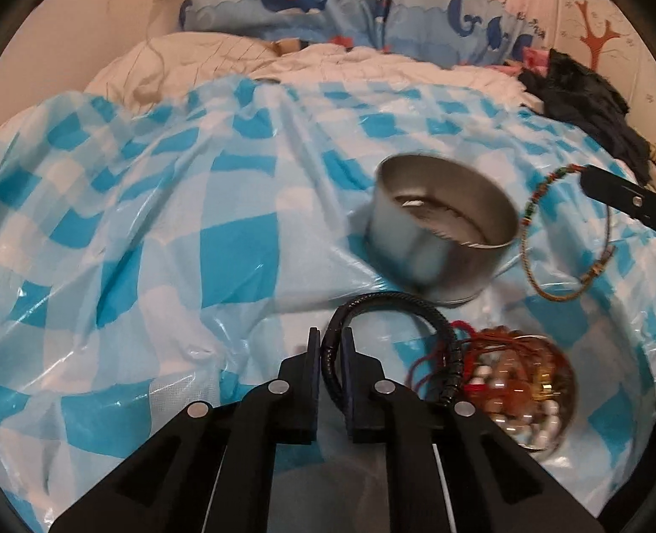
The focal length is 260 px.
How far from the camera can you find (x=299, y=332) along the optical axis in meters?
0.144

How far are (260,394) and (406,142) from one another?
1.023 ft

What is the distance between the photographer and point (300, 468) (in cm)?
8.5

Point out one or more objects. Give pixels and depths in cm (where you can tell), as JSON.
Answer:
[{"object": "blue checked sheet", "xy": [227, 257], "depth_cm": 15.8}, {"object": "black bracelet", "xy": [396, 301]}, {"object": "round steel tin", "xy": [443, 231]}]

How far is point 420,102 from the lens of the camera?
0.360m

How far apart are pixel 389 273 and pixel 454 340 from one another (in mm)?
56

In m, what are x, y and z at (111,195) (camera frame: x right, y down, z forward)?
(-0.243, -0.081, 0.212)

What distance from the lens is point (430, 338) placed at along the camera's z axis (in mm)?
138

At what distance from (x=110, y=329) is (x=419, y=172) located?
254 millimetres

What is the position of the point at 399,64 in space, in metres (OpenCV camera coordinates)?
(0.228, -0.648, 0.631)

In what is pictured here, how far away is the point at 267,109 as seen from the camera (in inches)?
11.10

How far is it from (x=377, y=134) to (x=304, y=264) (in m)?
0.242

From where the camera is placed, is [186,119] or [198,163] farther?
[186,119]

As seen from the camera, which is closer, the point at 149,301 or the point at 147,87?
the point at 149,301

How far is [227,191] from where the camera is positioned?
17.6cm

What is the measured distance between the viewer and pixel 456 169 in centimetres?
17.3

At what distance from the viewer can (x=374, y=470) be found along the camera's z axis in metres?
0.083

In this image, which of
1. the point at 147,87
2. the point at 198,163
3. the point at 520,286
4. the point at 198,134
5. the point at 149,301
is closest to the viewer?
the point at 149,301
